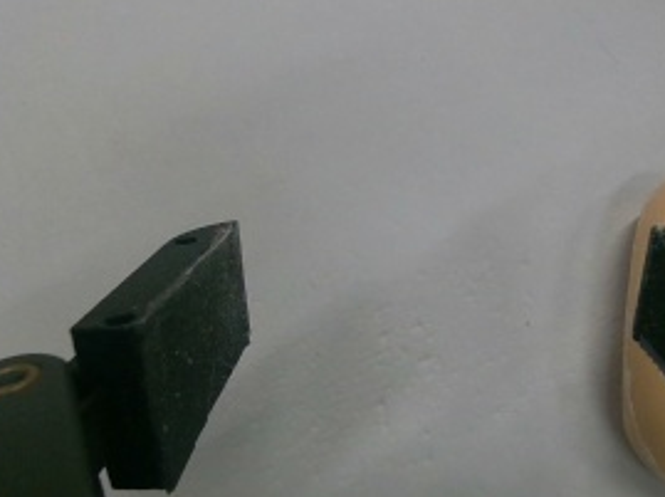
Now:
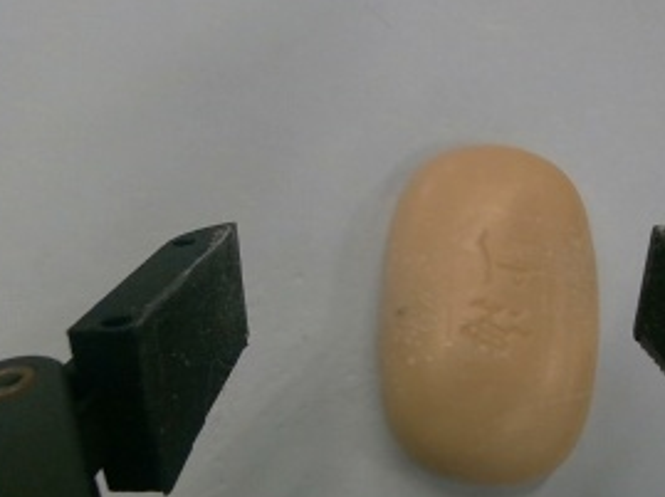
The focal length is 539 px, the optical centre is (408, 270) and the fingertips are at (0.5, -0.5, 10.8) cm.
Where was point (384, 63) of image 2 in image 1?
[608, 91]
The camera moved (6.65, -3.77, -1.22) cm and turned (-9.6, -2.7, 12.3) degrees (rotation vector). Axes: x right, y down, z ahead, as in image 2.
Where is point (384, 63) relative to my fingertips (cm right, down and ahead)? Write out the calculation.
Match in image 1: (608, 91)
Lens distortion: small
With the camera's turn undone = (608, 91) rotated by (9.6, 2.7, -12.3) degrees = (597, -67)
Shift in x = 597 - 384 = 213 px
Pixels from centre = 597 - 408 = 189 px
Depth = (focal length * move right - pixels from centre * move ahead) / shift = (539 * 6.65 - 189 * (-1.22)) / 213 = (3584.35 - (-230.58)) / 213 = 3814.93 / 213 = 17.9 cm
Right of the camera = (x - centre x) * depth / focal length = (384 - 408) * 17.9 / 539 = -0.8 cm
Down from the camera = (y - centre y) * depth / focal length = (63 - 270) * 17.9 / 539 = -6.9 cm
Offset = (right, down, depth) - fingertips = (-0.8, -6.9, 17.9) - (0.5, -0.5, 10.8) = (-1.3, -6.4, 7.1) cm
If I closed now, would that point be between the fingertips? no
